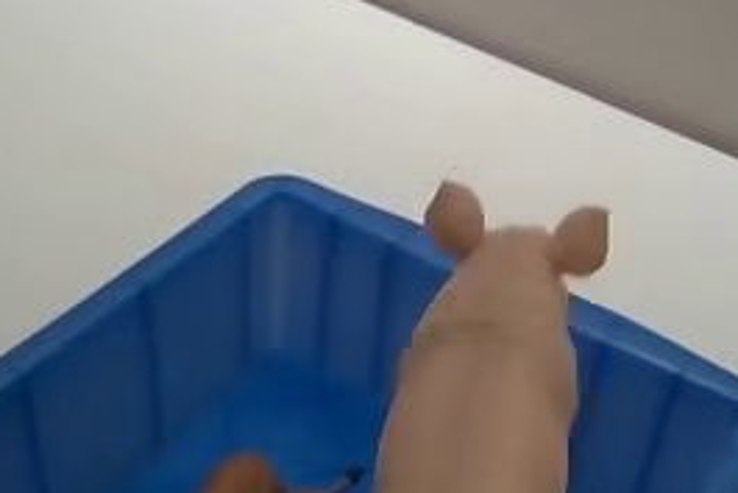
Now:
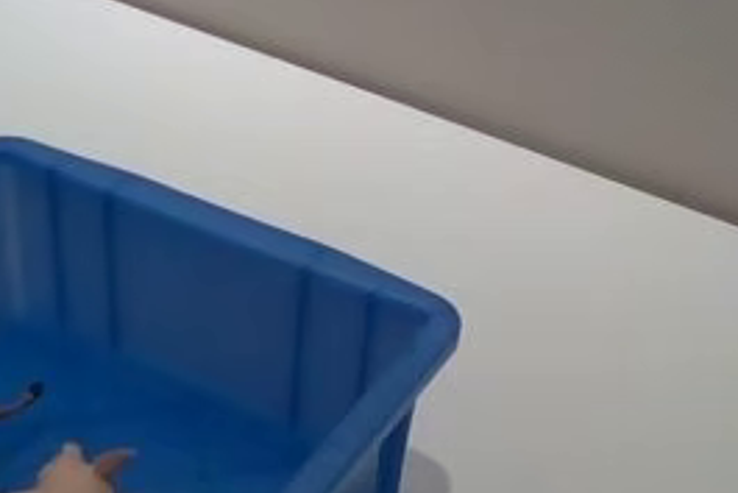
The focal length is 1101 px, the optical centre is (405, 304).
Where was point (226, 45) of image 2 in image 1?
[455, 45]
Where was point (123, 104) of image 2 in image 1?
[357, 110]
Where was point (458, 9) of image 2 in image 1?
[713, 24]
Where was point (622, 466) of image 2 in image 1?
out of view
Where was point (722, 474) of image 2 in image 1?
out of view
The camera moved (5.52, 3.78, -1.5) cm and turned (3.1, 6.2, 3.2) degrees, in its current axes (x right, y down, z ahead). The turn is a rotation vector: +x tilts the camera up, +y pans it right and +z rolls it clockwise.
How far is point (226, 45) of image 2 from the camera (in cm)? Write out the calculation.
In image 1: (455, 45)
Lens distortion: small
With the camera's turn undone = (455, 45) rotated by (-3.1, -6.2, -3.2) degrees = (323, 108)
Shift in x = 323 - 226 = 97 px
Pixels from centre = 323 - 405 = -82 px
Depth = (focal length · move right - pixels from centre · move ahead) / shift = (1101 · 5.52 - (-82) · (-1.5)) / 97 = (6077.52 - 123) / 97 = 5954.52 / 97 = 61.4 cm
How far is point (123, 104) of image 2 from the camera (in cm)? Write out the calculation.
In image 1: (357, 110)
Lens distortion: small
With the camera's turn undone = (357, 110) rotated by (-3.1, -6.2, -3.2) degrees = (228, 175)
Shift in x = 228 - 123 = 105 px
Pixels from centre = 228 - 405 = -177 px
Depth = (focal length · move right - pixels from centre · move ahead) / shift = (1101 · 5.52 - (-177) · (-1.5)) / 105 = (6077.52 - 265.5) / 105 = 5812.02 / 105 = 55.4 cm
